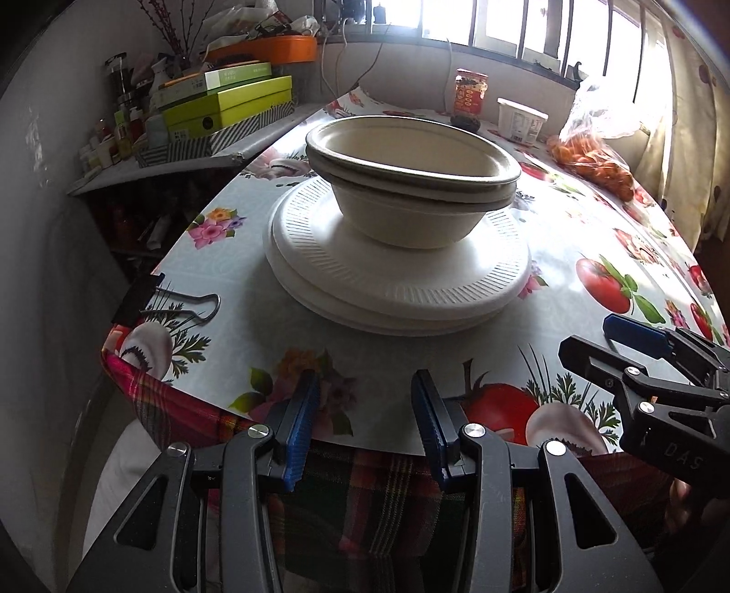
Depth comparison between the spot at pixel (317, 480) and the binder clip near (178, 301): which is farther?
The binder clip near (178, 301).
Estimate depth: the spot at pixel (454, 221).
Around 5.3 in.
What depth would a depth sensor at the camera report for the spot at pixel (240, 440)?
Around 2.9 in.
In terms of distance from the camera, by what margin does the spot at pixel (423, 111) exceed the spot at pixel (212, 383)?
Around 17.8 in.
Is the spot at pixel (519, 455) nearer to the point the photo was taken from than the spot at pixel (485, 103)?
Yes.
